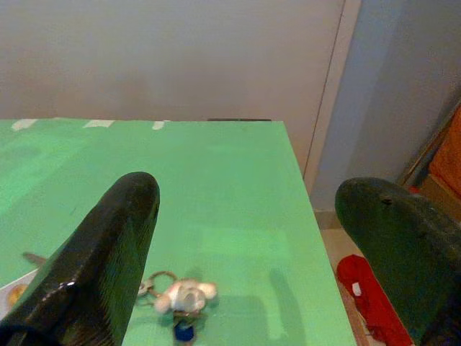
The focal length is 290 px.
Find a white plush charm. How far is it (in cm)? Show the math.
Position in the image: (188, 295)
Endpoints: (184, 279), (186, 311)
Apparent size = √((186 - 184)² + (311 - 279)²) = 32 px
Actual size ≈ 2.7 cm
Depth = focal length × actual size / apparent size = 290 × 2.7 / 32 = 24.5 cm
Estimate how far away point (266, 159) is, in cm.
42.5
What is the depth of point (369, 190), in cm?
8.5
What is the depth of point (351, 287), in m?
0.799
